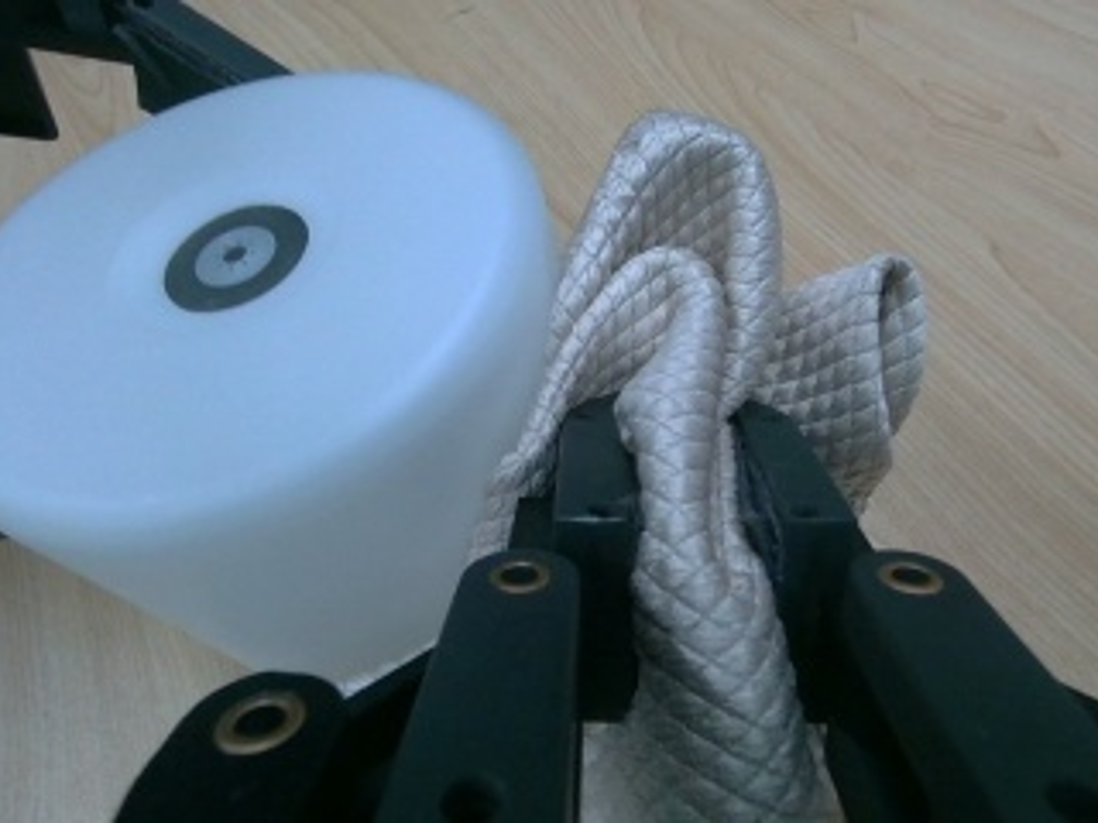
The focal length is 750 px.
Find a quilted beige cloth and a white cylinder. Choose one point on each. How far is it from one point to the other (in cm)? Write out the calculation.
Quilted beige cloth: pixel (684, 334), depth ≈ 9.4 cm
White cylinder: pixel (235, 354), depth ≈ 9.0 cm
Offset in the image plane ≈ 5.5 cm
Depth offset = 9.4 − 9.0 = 0.4 cm
Total distance = √(offset in the image plane² + depth offset²) = √(5.5² + 0.4²) = 5.5 cm
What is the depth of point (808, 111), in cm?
28.7
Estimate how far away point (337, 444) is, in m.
0.084
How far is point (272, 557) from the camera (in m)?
0.088
